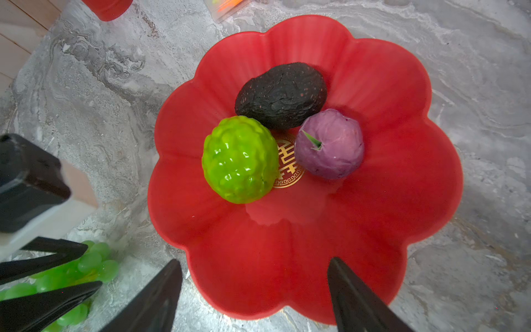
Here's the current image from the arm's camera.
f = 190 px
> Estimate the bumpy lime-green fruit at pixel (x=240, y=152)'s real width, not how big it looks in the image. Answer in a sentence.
I'd say 2.6 in.
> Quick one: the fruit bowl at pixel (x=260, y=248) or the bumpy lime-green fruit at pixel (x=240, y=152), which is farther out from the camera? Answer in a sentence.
It would be the fruit bowl.
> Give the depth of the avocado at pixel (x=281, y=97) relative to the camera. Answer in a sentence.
That's 6.7 in.
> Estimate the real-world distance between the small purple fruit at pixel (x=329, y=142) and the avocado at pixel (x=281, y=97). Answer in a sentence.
That's roughly 2.3 in.
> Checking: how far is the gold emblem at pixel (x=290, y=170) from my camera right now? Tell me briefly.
Around 8.0 in.
